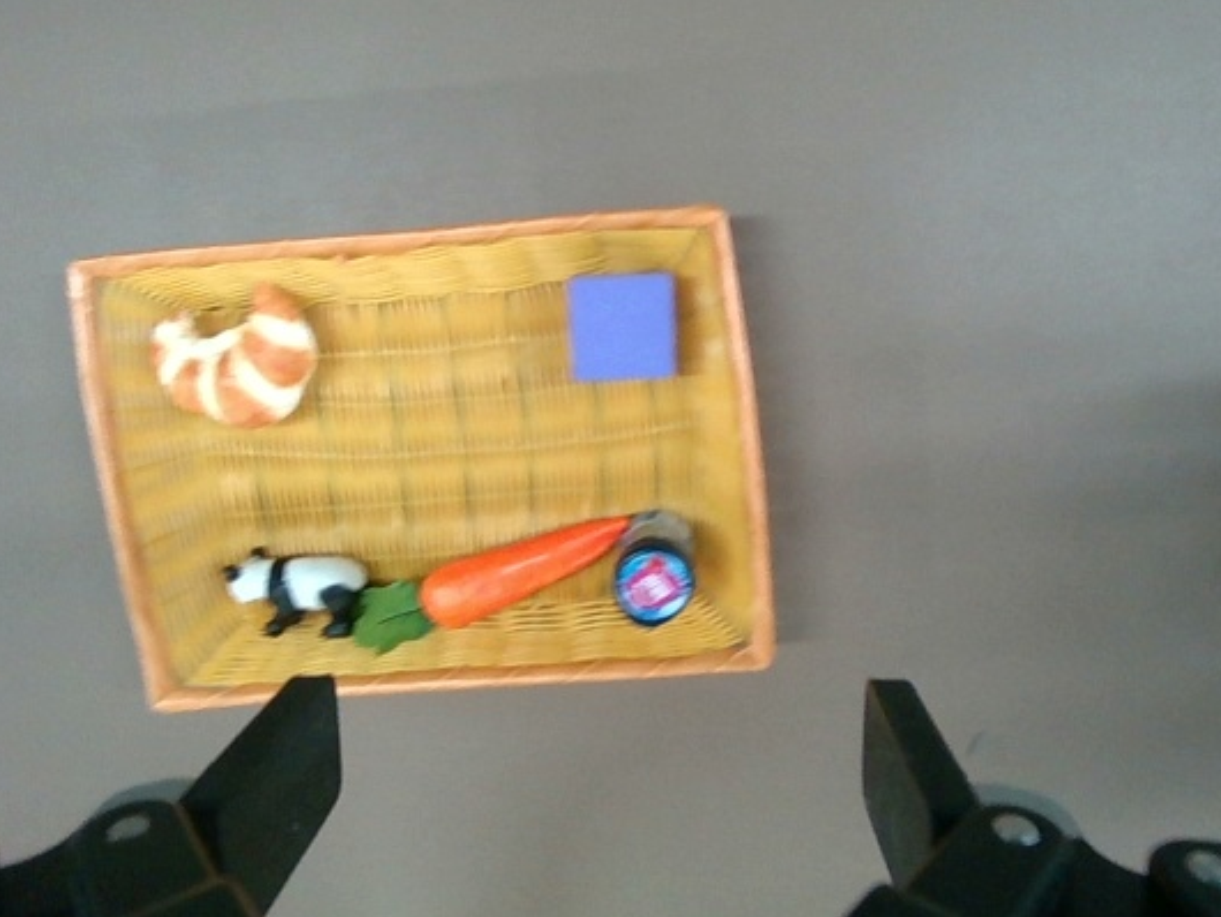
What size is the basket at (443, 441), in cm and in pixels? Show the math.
Real span: about 39.9 cm
Opposite edges: (102, 490), (757, 434)
Span in pixels = sqrt((757 - 102)^2 + (490 - 434)^2) = 657 px
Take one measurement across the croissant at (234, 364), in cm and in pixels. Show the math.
Real span: about 9.8 cm
Opposite edges: (167, 389), (314, 336)
Span in pixels = sqrt((314 - 167)^2 + (389 - 336)^2) = 156 px
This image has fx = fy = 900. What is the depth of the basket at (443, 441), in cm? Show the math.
Distance from the camera = focal length * real span / span in pixels = 900 * 39.9 / 657 = 54.7 cm
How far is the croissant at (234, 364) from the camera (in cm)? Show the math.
Distance from the camera = focal length * real span / span in pixels = 900 * 9.8 / 156 = 56.5 cm
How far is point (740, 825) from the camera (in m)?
0.632
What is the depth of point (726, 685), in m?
0.620
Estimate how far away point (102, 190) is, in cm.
58.3
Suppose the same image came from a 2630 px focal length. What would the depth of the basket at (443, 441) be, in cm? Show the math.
Distance from the camera = focal length * real span / span in pixels = 2630 * 39.9 / 657 = 159.7 cm
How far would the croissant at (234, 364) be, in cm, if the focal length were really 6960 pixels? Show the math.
Distance from the camera = focal length * real span / span in pixels = 6960 * 9.8 / 156 = 437.2 cm
